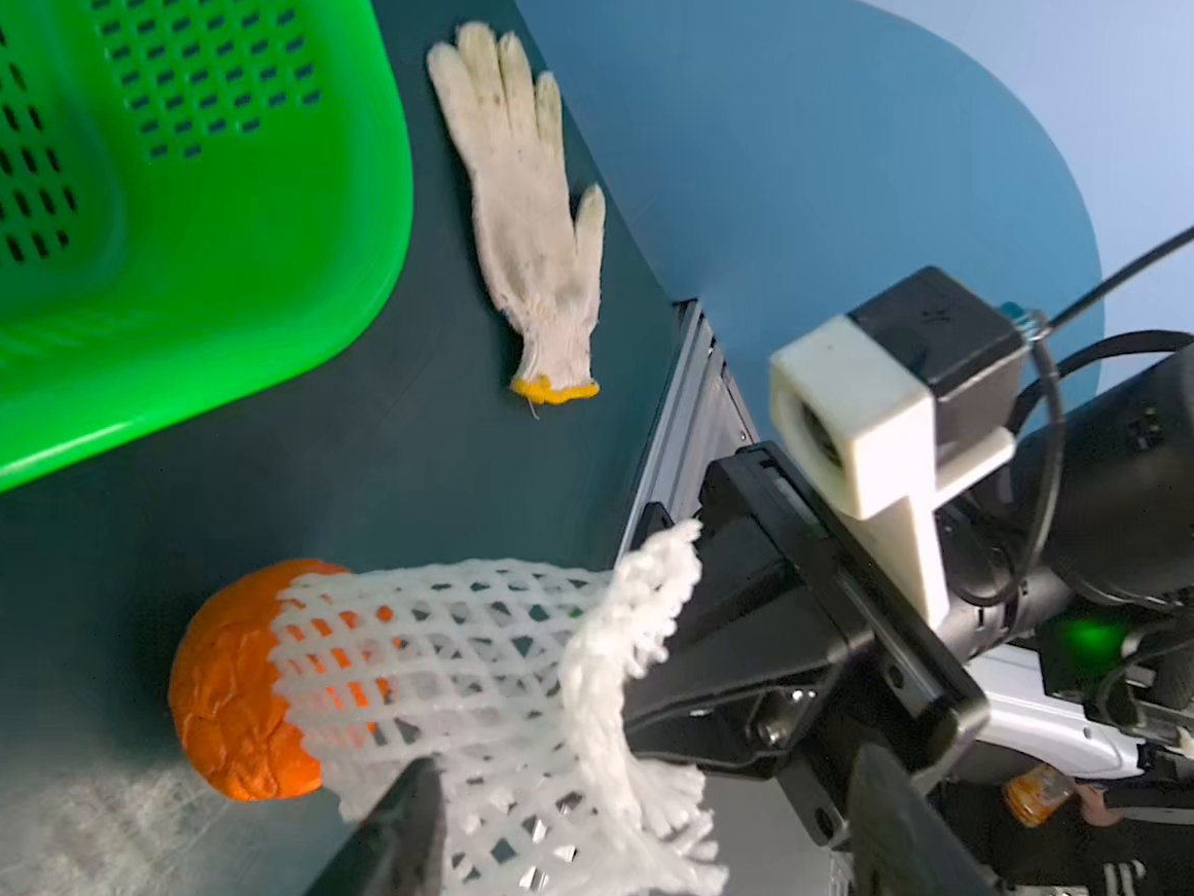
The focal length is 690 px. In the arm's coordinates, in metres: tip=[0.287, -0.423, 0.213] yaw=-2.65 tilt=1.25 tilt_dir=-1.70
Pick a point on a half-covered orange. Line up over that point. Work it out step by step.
Half-covered orange: pixel (232, 684)
Where the gripper would land: (22, 719)
Offset right in the picture ≈ 0.032 m
Offset up in the picture ≈ 0.008 m
Picture right, in the arm's axes = (cos(yaw), sin(yaw)) = (cos(-2.65), sin(-2.65)) = (-0.882, -0.472)
Picture up, in the arm's axes = (-sin(yaw), cos(yaw)) = (0.472, -0.882)
Move = offset right · picture right + offset up · picture up = 0.032 · (-0.882, -0.472) + 0.008 · (0.472, -0.882) = (-0.024, -0.022) m
Goal = tip + move = (0.287, -0.423) + (-0.024, -0.022) = (0.263, -0.445) m
Length of the move = √((-0.024)² + (-0.022)²) = 0.033 m
Lined up before moving (within 0.02 m)? 0.033 ≥ 0.02, so no
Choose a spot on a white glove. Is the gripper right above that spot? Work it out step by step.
White glove: pixel (526, 204)
Where the gripper would land: (22, 719)
Offset right in the picture ≈ 0.162 m
Offset up in the picture ≈ 0.248 m
Picture right, in the arm's axes = (cos(yaw), sin(yaw)) = (cos(-2.65), sin(-2.65)) = (-0.882, -0.472)
Picture up, in the arm's axes = (-sin(yaw), cos(yaw)) = (0.472, -0.882)
Move = offset right · picture right + offset up · picture up = 0.162 · (-0.882, -0.472) + 0.248 · (0.472, -0.882) = (-0.026, -0.295) m
Goal = tip + move = (0.287, -0.423) + (-0.026, -0.295) = (0.261, -0.718) m
Length of the move = √((-0.026)² + (-0.295)²) = 0.296 m
Lined up (within 0.02 m)? 0.296 ≥ 0.02, so no
